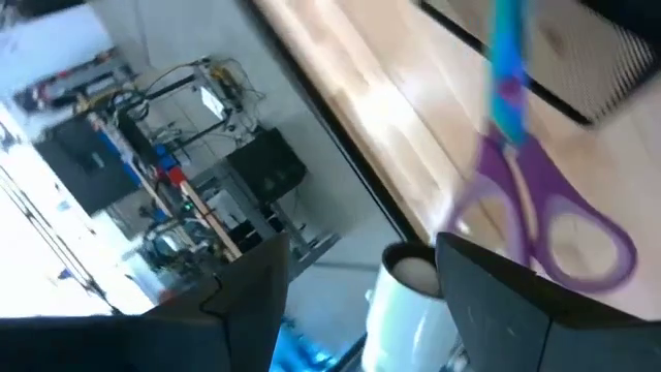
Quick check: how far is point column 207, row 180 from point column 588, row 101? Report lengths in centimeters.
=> 288.6 cm
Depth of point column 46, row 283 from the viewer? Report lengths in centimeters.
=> 374.2 cm
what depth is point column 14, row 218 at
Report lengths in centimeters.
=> 367.8 cm
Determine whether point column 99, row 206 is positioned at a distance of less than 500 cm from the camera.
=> yep
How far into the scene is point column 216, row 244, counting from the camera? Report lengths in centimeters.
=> 286.6 cm
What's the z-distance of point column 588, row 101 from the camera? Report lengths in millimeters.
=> 223 mm
